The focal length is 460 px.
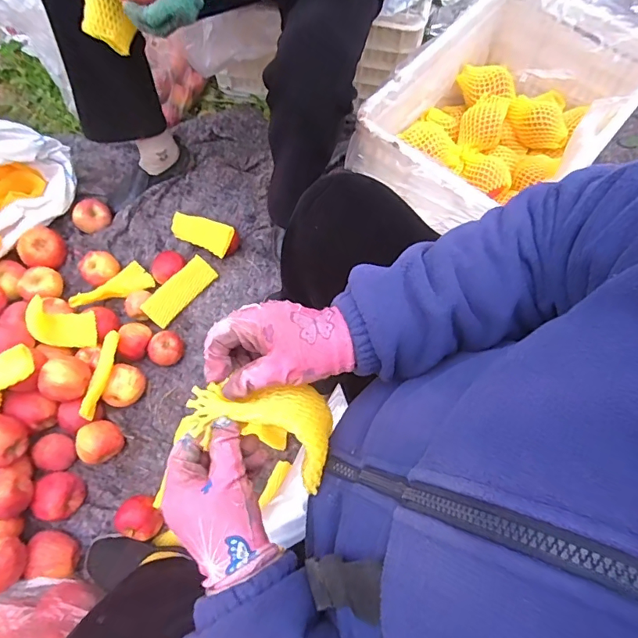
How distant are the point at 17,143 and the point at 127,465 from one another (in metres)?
0.643

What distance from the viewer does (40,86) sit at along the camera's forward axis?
112.3 cm

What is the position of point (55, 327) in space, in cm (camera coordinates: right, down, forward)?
(-48.5, 1.7, 84.3)

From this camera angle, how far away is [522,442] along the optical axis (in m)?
0.192

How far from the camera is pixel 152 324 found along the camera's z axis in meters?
0.903

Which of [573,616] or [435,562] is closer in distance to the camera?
[573,616]

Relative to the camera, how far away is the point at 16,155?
860 mm

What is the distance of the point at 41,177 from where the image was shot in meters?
0.948

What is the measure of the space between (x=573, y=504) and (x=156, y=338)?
803mm

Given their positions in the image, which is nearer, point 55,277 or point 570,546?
point 570,546

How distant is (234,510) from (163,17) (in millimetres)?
612

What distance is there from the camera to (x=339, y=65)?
648mm

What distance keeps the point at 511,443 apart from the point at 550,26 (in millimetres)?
990

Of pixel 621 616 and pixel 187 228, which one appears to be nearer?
pixel 621 616

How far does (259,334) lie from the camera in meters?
0.349

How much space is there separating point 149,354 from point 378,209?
54.8cm

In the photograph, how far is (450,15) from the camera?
117.8cm

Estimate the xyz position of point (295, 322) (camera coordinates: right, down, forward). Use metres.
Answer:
(-0.018, 0.003, 0.349)

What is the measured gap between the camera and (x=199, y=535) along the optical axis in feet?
1.043

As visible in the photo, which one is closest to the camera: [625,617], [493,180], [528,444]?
[625,617]

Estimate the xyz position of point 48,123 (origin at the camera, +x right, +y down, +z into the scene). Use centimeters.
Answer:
(-65.6, -47.4, 110.7)

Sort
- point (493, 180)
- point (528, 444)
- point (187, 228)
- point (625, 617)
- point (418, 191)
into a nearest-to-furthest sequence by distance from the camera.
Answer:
point (625, 617) → point (528, 444) → point (418, 191) → point (493, 180) → point (187, 228)

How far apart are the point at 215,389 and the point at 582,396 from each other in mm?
256
